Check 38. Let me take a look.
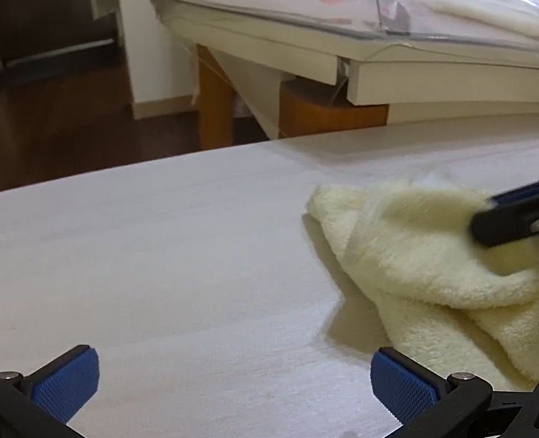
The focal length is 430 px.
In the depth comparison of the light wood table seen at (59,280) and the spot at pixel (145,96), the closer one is the light wood table seen at (59,280).
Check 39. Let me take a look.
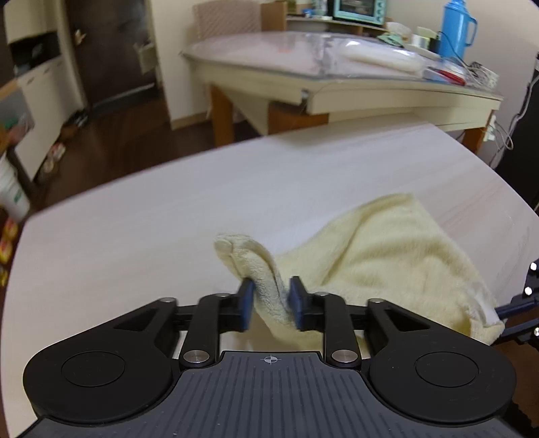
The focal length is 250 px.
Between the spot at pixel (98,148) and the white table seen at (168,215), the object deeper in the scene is the spot at pixel (98,148).
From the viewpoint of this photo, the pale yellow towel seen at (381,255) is 20.9 centimetres away.
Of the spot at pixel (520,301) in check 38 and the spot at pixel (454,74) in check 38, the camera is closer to the spot at pixel (520,301) in check 38.
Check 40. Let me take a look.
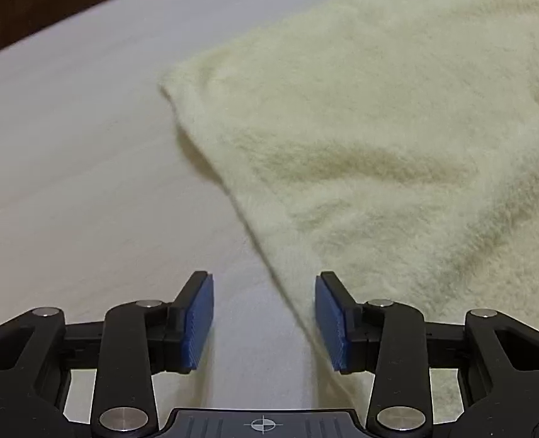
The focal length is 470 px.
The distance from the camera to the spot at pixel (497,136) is 20.7 centimetres.
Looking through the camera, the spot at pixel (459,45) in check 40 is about 24.4 centimetres away.
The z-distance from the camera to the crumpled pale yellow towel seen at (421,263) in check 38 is 18.6 centimetres.
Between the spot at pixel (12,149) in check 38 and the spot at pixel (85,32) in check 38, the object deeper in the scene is the spot at pixel (85,32) in check 38.
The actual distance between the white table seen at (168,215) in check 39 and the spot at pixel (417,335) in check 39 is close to 25.9 centimetres.
